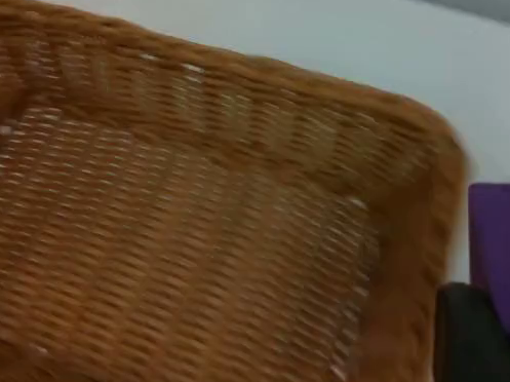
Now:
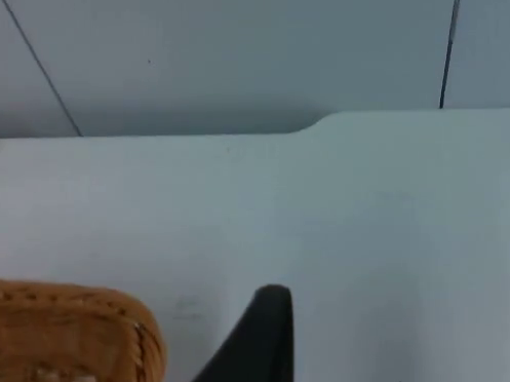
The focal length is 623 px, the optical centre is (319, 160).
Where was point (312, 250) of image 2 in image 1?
out of view
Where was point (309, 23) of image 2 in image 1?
out of view
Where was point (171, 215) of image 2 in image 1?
[405, 80]
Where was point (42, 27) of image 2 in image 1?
out of view
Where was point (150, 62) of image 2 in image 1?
out of view
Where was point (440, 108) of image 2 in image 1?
out of view
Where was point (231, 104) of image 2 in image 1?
out of view
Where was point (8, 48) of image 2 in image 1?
out of view
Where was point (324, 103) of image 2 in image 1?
out of view
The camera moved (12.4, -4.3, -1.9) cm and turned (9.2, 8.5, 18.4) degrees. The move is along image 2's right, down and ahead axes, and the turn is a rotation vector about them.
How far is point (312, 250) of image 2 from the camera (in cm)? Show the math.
Match in image 1: out of view, so can't triangulate
Depth ≈ 57.0 cm
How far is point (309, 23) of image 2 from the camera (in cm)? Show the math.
Match in image 1: out of view, so can't triangulate
Depth ≈ 57.5 cm
